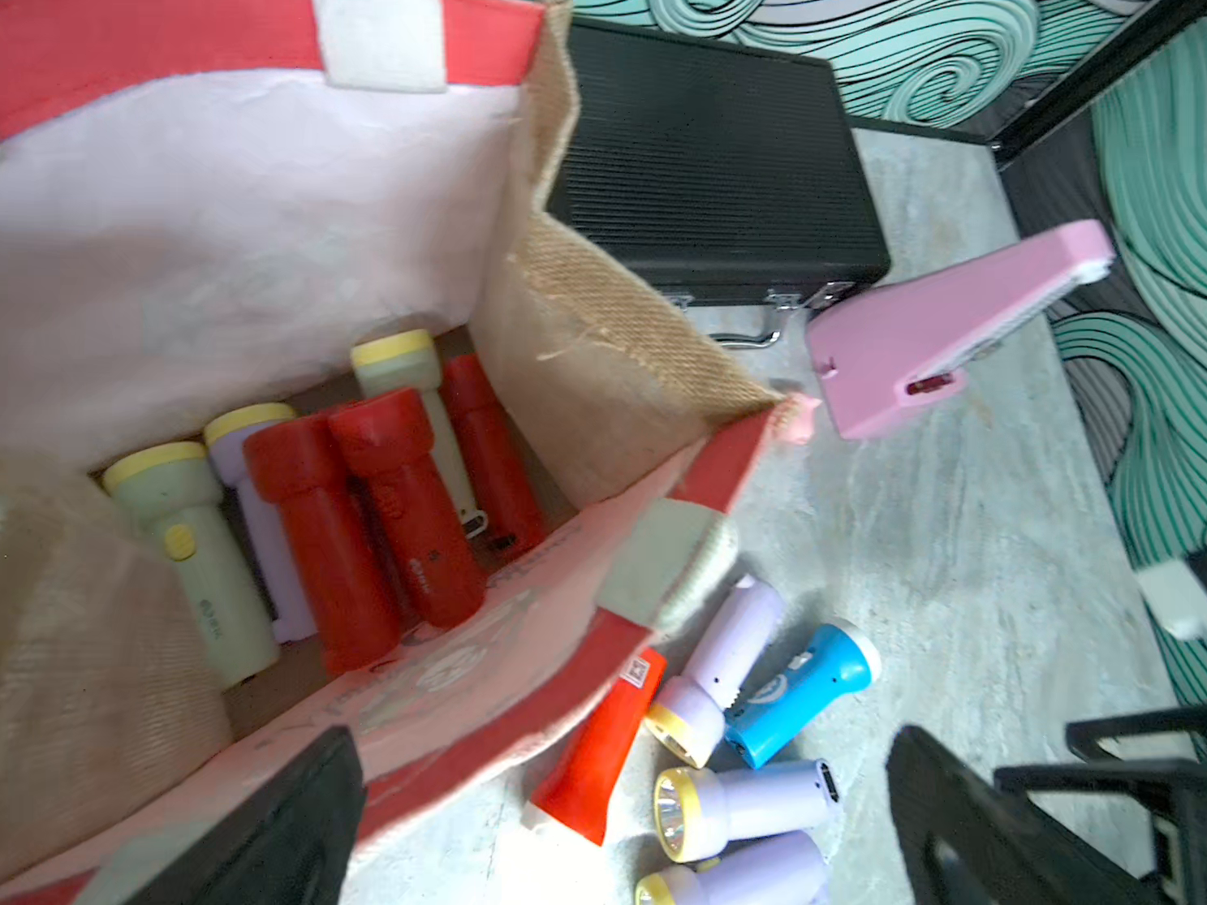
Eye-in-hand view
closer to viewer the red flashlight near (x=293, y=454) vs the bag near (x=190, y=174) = bag
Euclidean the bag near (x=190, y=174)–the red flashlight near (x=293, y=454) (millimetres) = 121
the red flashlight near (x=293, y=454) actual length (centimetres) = 11.9
